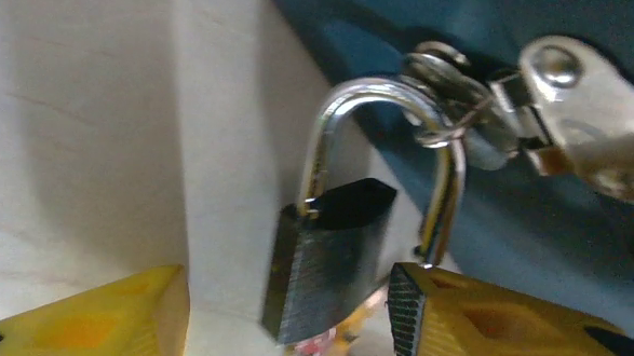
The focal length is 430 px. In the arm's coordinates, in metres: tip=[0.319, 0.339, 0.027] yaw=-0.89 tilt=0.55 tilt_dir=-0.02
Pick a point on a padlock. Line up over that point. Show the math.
Padlock: at (324, 276)
Spot straight below the gripper: (290, 288)
Error right in the picture ≈ 0.003 m
Error up in the picture ≈ 0.005 m
Picture right, in the arm's axes = (cos(yaw), sin(yaw)) = (cos(-0.89), sin(-0.89)) = (0.629, -0.777)
Picture up, in the arm's axes = (-sin(yaw), cos(yaw)) = (0.777, 0.629)
Move = error right × picture right + error up × picture up = 0.003 × (0.629, -0.777) + 0.005 × (0.777, 0.629) = (0.006, 0.001) m
Goal = tip + move = (0.319, 0.339) + (0.006, 0.001) = (0.325, 0.340) m
Length of the move = √(0.006² + 0.001²) = 0.006 m
Lined up before moving (within 0.02 m)? 0.006 < 0.02, so yes
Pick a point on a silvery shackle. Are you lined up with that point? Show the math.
Silvery shackle: at (375, 90)
Spot straight below the gripper: (290, 288)
Error right in the picture ≈ 0.004 m
Error up in the picture ≈ 0.042 m
Picture right, in the arm's axes = (cos(yaw), sin(yaw)) = (cos(-0.89), sin(-0.89)) = (0.629, -0.777)
Picture up, in the arm's axes = (-sin(yaw), cos(yaw)) = (0.777, 0.629)
Move = error right × picture right + error up × picture up = 0.004 × (0.629, -0.777) + 0.042 × (0.777, 0.629) = (0.035, 0.023) m
Goal = tip + move = (0.319, 0.339) + (0.035, 0.023) = (0.354, 0.362) m
Length of the move = √(0.035² + 0.023²) = 0.042 m
Lined up (within 0.02 m)? 0.042 ≥ 0.02, so no
